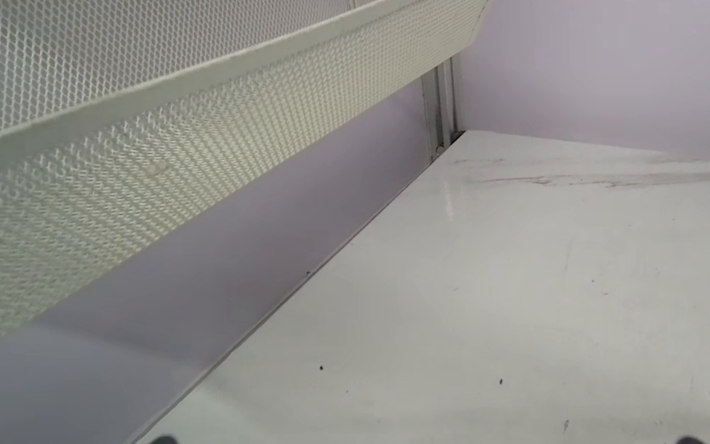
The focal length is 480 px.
From point <687, 224>, how far is point <272, 84>? [cm]
=> about 32.5cm
Okay, point <129, 181> versus point <356, 28>: which one's closer to the camera?
=> point <129, 181>
Estimate the distance that separates point <495, 435> and point <18, 274>. [cm]
=> about 20.2cm
Estimate the depth separation of point <573, 75> relative to point <18, 274>. [cm]
=> about 32.3cm
Depth of point <272, 84> from the viewer? [cm]
=> about 17.0cm
